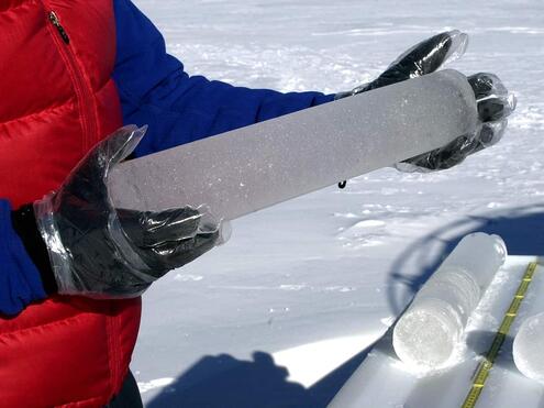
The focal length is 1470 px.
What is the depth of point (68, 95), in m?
1.63
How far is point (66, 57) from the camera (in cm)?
162.4
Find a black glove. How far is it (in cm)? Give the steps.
Position in the image: (115, 232)
Edges: (34, 204), (197, 256)
Size in pixels = √((197 − 34)² + (256 − 204)²) = 171 px
Actual size ≈ 17.5 cm
Depth = focal length × actual size ÷ size in pixels = 1470 × 17.5 ÷ 171 = 150.4 cm
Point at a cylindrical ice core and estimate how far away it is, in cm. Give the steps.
Position in the image: (300, 149)
Edges: (112, 198), (475, 102)
Size in pixels = √((475 − 112)² + (198 − 102)²) = 375 px
Actual size ≈ 44.0 cm
Depth = focal length × actual size ÷ size in pixels = 1470 × 44.0 ÷ 375 = 172.5 cm
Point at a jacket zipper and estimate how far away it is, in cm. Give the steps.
Position in the image: (76, 81)
Edges: (54, 11), (92, 144)
Size in pixels = √((92 − 54)² + (144 − 11)²) = 138 px
Actual size ≈ 15.4 cm
Depth = focal length × actual size ÷ size in pixels = 1470 × 15.4 ÷ 138 = 164.0 cm
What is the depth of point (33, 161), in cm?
159.6
